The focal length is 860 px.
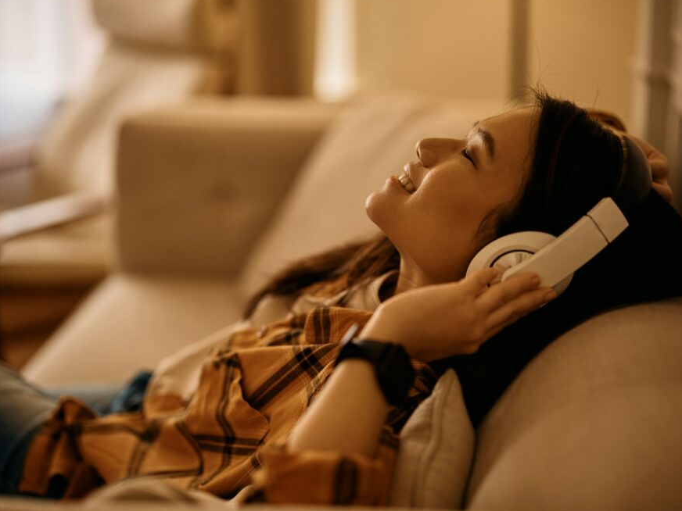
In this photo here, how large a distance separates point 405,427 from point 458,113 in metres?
1.14

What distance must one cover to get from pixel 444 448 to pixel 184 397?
0.62 m

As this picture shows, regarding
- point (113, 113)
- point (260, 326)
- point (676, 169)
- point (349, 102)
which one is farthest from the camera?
point (113, 113)

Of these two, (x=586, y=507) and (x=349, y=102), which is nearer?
(x=586, y=507)

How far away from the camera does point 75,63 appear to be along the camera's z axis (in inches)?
142

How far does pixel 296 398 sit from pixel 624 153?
0.44 meters

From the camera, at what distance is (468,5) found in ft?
10.6

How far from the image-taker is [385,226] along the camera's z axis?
987 millimetres

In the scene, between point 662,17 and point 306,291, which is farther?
point 662,17

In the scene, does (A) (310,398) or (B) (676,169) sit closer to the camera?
(A) (310,398)

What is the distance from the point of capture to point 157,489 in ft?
2.03

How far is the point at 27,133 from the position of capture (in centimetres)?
367

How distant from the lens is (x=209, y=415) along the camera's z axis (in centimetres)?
105

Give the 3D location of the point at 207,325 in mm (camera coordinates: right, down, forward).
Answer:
(-272, 143, 1768)

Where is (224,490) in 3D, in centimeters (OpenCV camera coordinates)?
(-13, 25, 94)

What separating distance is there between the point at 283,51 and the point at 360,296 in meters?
2.00

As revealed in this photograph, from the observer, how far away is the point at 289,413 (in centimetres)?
94

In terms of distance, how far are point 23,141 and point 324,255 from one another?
2.75 m

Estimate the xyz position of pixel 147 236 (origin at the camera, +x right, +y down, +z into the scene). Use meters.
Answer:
(-0.45, -0.04, 2.03)

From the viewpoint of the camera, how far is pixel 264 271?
178 centimetres

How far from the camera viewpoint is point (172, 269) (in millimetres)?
2043

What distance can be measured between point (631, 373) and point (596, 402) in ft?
0.16

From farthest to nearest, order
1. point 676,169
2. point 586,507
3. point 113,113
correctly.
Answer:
1. point 113,113
2. point 676,169
3. point 586,507
